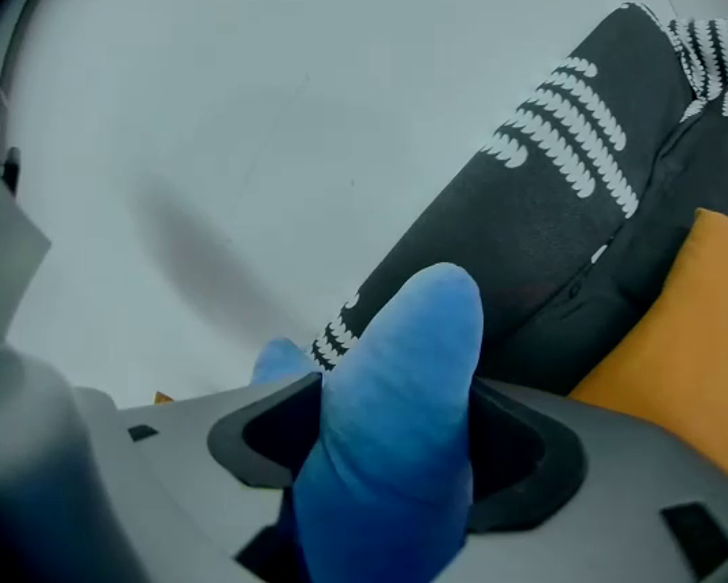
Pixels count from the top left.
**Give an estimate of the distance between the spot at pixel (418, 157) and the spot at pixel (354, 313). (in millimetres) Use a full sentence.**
The distance separating the spot at pixel (418, 157) and the spot at pixel (354, 313) is roughly 300 mm.

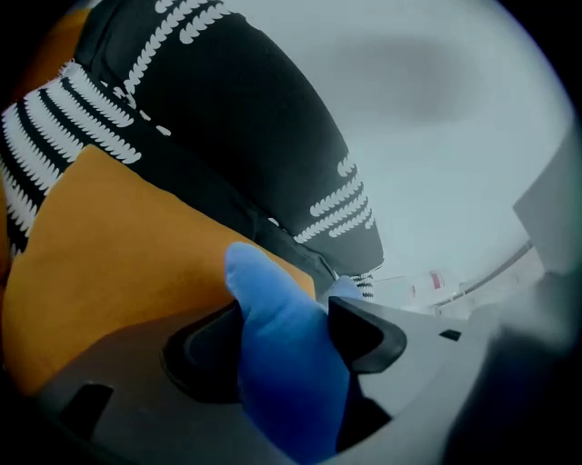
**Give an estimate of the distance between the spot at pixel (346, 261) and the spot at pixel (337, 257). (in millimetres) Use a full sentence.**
The distance separating the spot at pixel (346, 261) and the spot at pixel (337, 257) is roughly 69 mm.

